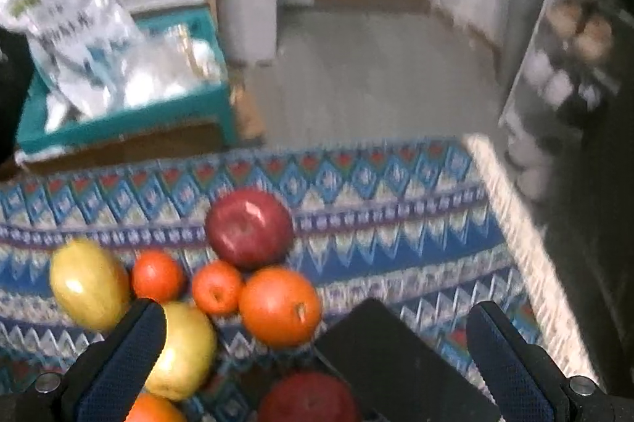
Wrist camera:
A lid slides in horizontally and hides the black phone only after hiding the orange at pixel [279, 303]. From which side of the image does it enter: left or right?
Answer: left
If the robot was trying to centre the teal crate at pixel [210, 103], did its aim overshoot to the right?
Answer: yes
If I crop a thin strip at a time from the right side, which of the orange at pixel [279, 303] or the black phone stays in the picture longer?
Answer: the orange
